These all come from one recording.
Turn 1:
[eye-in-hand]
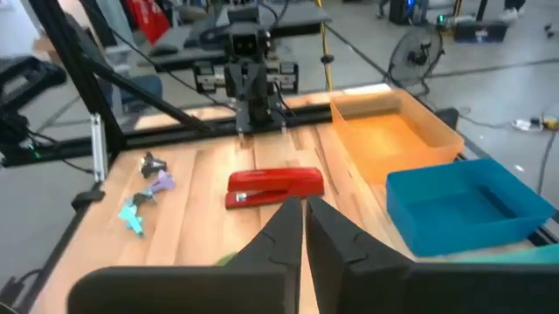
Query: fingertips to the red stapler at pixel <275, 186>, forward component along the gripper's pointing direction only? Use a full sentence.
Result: Counting only the direction the gripper points, the red stapler at pixel <275, 186> is ahead of the jaw tips by 35.5 cm.
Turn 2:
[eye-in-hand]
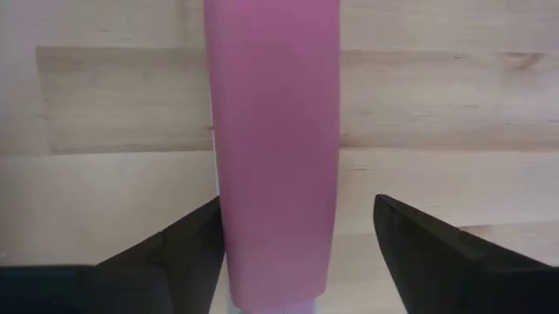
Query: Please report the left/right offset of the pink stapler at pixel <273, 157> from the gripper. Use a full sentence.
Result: The off-center distance of the pink stapler at pixel <273, 157> from the gripper centerline is 1.2 cm left.
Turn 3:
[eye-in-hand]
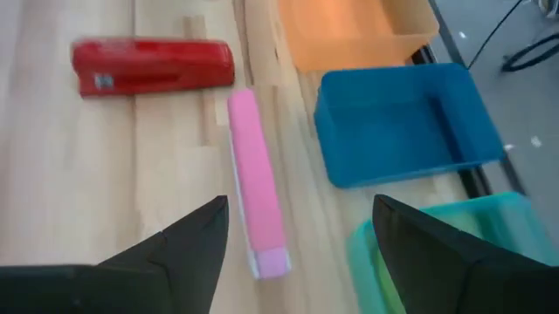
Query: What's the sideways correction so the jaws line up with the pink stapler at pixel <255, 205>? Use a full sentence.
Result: The off-center distance of the pink stapler at pixel <255, 205> from the gripper centerline is 3.0 cm left.
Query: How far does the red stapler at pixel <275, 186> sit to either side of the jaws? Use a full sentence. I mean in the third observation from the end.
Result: Relative to the jaws, the side-to-side position of the red stapler at pixel <275, 186> is 1.4 cm left.
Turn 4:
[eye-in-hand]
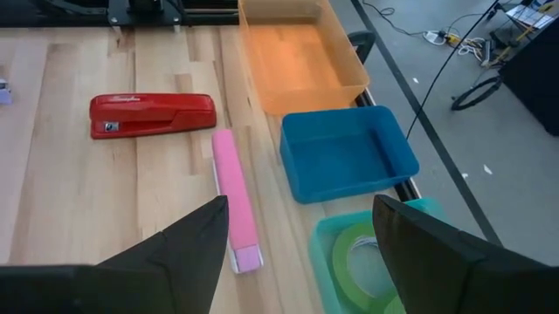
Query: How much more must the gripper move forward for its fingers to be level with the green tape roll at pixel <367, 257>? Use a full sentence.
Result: The approach depth from the fingertips to the green tape roll at pixel <367, 257> is about 22.5 cm.
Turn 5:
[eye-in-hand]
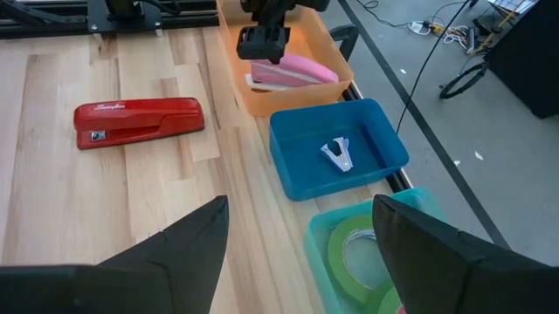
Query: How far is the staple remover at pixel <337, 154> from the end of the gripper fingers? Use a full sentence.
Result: From the end effector fingertips to the staple remover at pixel <337, 154> it is 36.8 cm.
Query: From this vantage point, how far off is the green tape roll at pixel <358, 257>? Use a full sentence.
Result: The picture puts the green tape roll at pixel <358, 257> at a depth of 39.0 cm.
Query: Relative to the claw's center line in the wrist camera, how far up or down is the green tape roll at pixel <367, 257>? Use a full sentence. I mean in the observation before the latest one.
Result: Viewed through the wrist-mounted camera, the green tape roll at pixel <367, 257> is displaced vertically from the gripper's boresight by 21.1 cm down.
